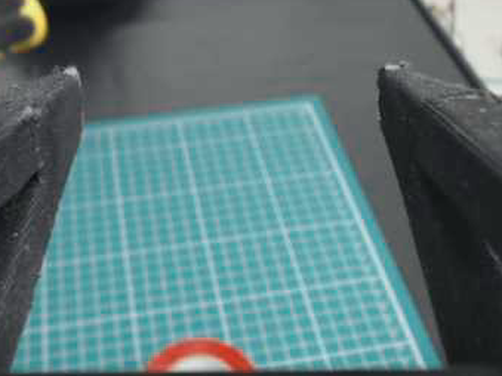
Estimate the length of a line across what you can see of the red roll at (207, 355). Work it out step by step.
Physical size ~ 4.7 cm
Edges: (154, 355), (246, 355)
Size in the image = 246 - 154 = 92 px
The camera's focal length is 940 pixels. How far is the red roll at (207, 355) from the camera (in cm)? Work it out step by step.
Depth = focal length * physical size / size in the image = 940 * 4.7 / 92 = 48.0 cm
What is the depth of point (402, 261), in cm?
56.9
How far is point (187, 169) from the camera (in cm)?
64.2
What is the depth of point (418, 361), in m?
0.503
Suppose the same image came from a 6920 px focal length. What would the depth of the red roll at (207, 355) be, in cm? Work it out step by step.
Depth = focal length * physical size / size in the image = 6920 * 4.7 / 92 = 353.5 cm
